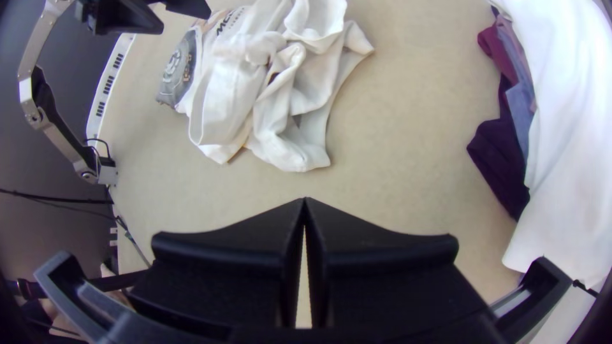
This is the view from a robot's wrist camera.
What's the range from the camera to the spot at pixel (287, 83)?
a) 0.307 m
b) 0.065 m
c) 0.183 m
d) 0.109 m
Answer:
c)
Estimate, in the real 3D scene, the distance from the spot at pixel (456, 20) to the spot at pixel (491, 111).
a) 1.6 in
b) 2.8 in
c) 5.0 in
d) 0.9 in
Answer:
c)
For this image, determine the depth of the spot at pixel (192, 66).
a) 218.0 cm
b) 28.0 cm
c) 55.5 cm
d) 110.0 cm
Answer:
b)
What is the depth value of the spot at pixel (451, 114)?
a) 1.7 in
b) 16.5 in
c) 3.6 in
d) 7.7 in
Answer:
d)
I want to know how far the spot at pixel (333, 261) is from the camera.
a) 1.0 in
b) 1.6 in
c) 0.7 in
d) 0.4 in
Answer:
b)
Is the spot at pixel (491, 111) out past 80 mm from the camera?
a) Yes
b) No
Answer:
a)
